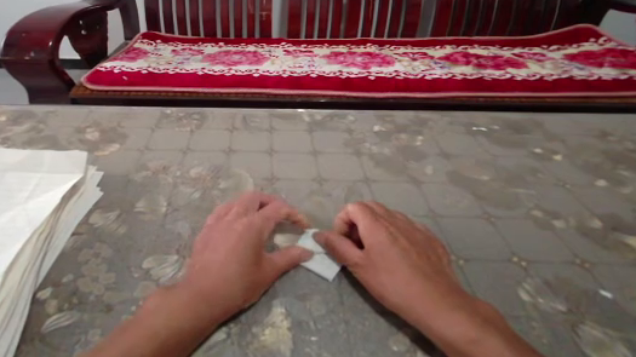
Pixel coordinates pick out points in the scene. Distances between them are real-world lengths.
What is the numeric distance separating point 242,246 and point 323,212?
127 millimetres

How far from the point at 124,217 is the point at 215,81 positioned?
552 mm

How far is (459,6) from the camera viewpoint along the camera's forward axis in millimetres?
1221

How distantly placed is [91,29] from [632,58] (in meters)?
1.573

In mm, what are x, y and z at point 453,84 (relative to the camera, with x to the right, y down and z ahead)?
(332, -296, 950)

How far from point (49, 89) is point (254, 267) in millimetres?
822

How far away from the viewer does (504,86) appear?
96.2 cm

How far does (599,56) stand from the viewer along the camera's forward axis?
3.952 feet

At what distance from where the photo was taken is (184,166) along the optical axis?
488 millimetres

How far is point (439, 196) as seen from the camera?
1.645 ft

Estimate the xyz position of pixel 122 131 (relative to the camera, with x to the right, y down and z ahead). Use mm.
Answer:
(-283, -80, 529)

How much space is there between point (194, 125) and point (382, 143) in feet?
0.893

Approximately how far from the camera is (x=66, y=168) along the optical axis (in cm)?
41.6

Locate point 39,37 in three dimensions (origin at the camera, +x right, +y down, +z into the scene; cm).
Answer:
(-62.4, -39.2, 69.8)

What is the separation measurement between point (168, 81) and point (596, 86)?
3.405ft

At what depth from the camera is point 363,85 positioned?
914mm

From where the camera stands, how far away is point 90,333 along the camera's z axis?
0.350 metres

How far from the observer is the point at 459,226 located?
47.2cm
